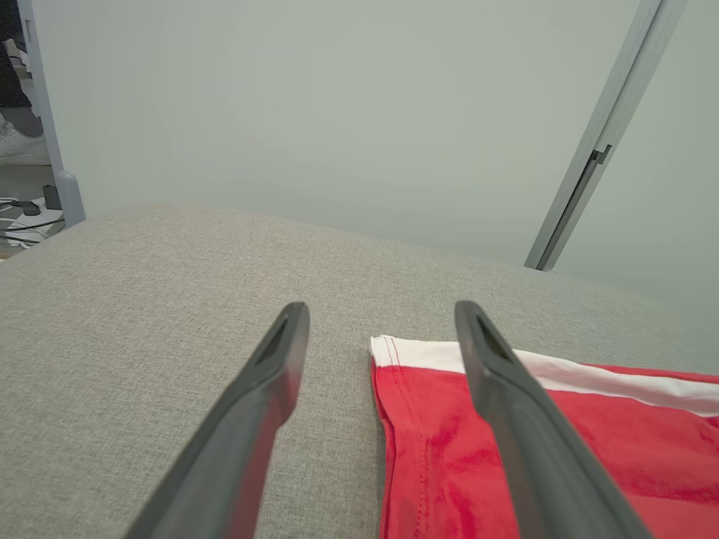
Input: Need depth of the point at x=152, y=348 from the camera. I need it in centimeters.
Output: 24.4 centimetres
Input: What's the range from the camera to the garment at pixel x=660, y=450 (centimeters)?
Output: 19.9 centimetres
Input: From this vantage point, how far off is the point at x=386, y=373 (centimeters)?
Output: 22.7 centimetres
